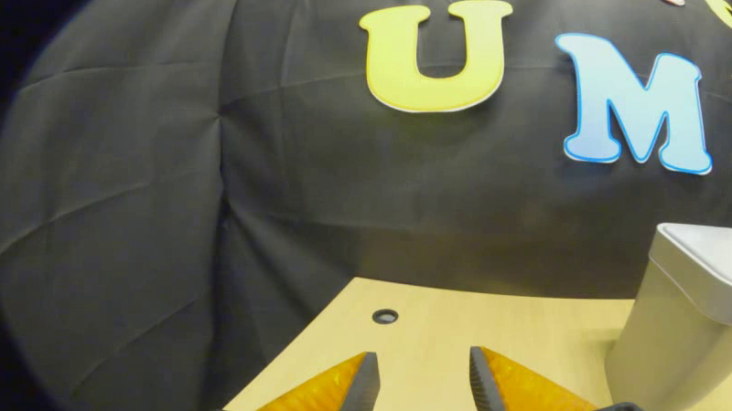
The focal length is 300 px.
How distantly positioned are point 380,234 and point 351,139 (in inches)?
10.84

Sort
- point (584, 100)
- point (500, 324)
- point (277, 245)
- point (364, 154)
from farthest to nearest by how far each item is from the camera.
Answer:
point (277, 245) > point (364, 154) > point (500, 324) > point (584, 100)

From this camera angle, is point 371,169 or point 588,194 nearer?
point 588,194

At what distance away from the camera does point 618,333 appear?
41.2 cm

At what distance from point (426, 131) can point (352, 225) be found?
1.065 ft

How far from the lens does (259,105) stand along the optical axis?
0.798 metres

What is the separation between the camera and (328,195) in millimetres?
760

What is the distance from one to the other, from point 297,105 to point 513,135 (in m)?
0.550

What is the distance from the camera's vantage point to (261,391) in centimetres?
40.7

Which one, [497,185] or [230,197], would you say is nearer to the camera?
[497,185]

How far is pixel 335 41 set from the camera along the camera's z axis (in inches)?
26.05

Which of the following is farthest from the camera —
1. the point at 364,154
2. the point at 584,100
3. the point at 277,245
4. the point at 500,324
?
the point at 277,245

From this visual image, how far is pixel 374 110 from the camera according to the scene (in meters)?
0.656

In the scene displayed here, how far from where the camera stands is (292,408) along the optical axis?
88 mm

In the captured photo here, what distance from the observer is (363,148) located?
68.9cm

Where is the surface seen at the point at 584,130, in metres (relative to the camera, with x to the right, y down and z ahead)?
(0.417, -0.183, 0.442)

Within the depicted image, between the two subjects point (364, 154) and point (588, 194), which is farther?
point (364, 154)

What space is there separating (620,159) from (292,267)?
93.8 cm

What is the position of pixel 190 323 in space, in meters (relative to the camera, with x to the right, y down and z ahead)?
(-0.589, 0.403, 0.750)

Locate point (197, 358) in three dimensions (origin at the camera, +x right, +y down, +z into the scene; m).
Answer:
(-0.602, 0.546, 0.734)

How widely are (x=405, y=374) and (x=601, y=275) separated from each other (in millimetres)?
514

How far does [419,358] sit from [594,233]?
1.575ft

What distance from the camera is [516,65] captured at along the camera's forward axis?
1.605 feet
